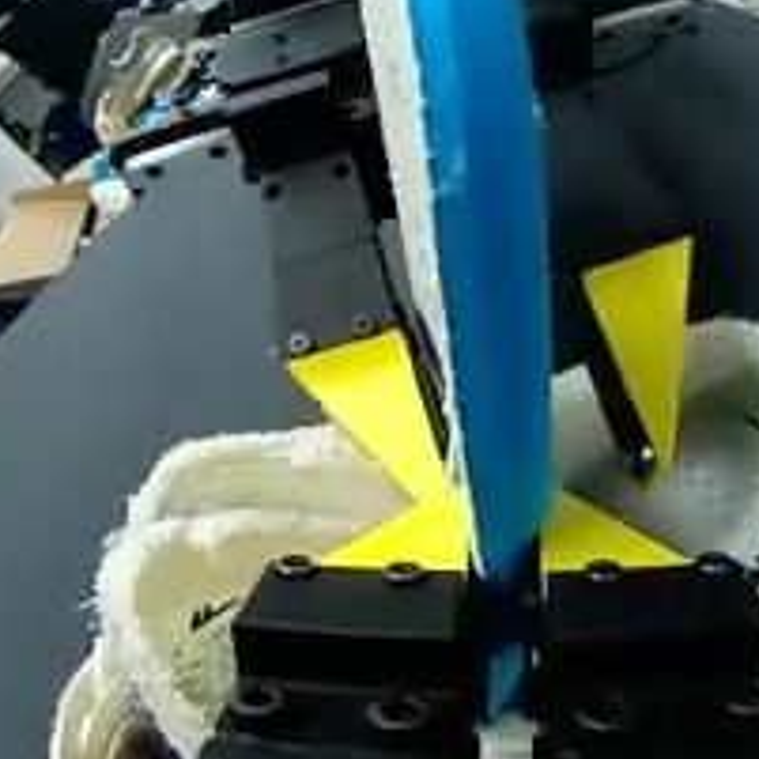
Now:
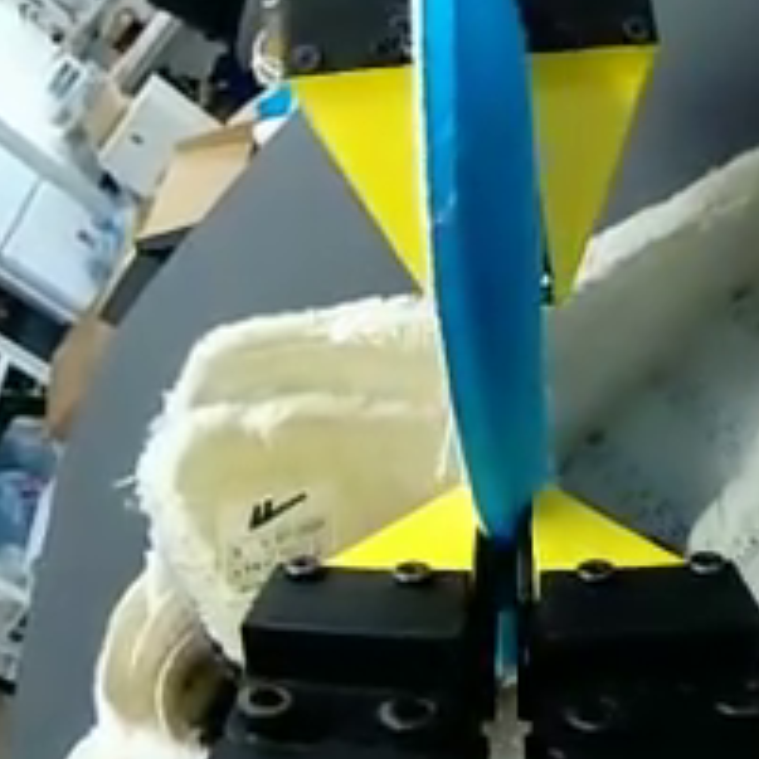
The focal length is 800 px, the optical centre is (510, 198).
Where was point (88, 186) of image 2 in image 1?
out of view
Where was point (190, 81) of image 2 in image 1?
[23, 128]
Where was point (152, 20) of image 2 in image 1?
out of view
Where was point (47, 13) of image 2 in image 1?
out of view
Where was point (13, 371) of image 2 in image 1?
out of view
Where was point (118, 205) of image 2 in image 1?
out of view
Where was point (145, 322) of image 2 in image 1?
out of view
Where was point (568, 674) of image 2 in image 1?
on the gripper
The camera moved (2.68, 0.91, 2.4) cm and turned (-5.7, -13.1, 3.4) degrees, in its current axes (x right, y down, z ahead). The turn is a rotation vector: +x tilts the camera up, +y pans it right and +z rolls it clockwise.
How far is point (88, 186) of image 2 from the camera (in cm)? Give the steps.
Same point in image 1: out of view, so can't triangulate
Depth ≈ 422.9 cm
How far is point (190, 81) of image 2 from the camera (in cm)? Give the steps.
Same point in image 1: (23, 128)
Lens distortion: too large to triangulate
Depth ≈ 426.5 cm
